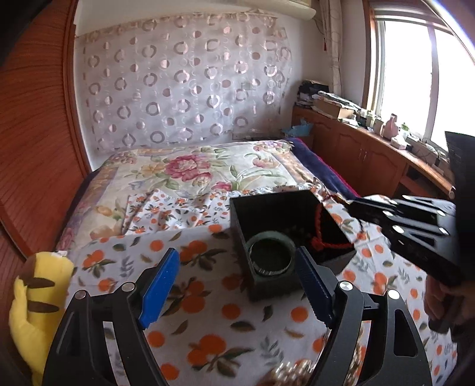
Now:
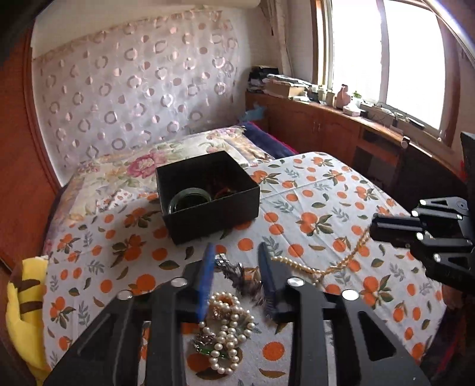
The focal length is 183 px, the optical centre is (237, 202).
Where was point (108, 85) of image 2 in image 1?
[154, 75]
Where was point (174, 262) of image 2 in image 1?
[249, 323]
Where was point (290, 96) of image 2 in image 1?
[339, 118]
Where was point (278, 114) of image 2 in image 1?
[324, 134]
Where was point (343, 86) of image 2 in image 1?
[393, 116]
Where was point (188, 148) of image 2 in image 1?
[233, 157]
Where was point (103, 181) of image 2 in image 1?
[138, 175]
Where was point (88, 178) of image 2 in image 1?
[122, 169]
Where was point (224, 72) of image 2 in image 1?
[275, 82]
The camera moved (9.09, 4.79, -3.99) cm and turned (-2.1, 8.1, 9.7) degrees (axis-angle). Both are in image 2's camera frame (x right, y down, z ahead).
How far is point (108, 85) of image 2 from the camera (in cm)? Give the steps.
Match in image 1: (154, 75)
Lens distortion: too large to triangulate
Depth by eye ≈ 120.2 cm
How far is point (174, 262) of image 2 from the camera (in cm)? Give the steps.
Match in image 1: (249, 323)
Lens distortion: too large to triangulate
Depth by eye ≈ 21.4 cm
